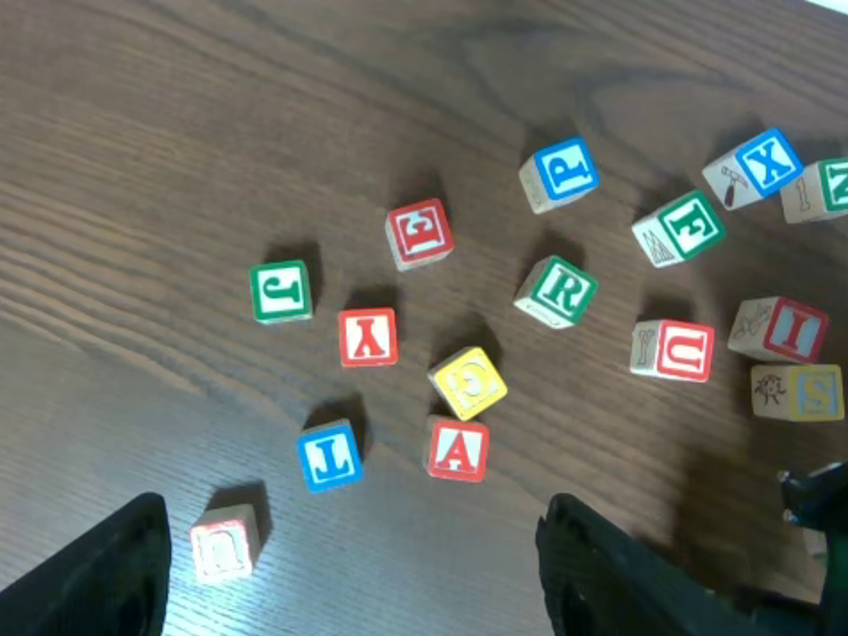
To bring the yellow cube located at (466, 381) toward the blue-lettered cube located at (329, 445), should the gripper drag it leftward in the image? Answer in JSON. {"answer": "yes"}
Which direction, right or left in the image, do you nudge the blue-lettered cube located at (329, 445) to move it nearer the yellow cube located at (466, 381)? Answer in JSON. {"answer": "right"}
